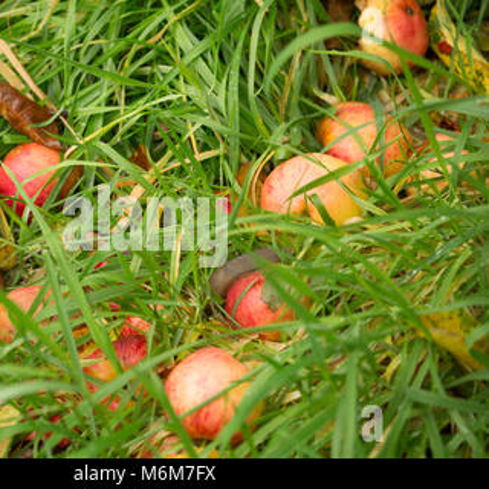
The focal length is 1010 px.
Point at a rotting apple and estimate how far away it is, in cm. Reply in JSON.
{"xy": [324, 191], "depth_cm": 67.5}
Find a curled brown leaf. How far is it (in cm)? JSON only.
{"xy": [19, 110], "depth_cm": 73.7}
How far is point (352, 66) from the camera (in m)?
0.799
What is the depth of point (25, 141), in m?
0.746
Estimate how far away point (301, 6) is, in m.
0.749
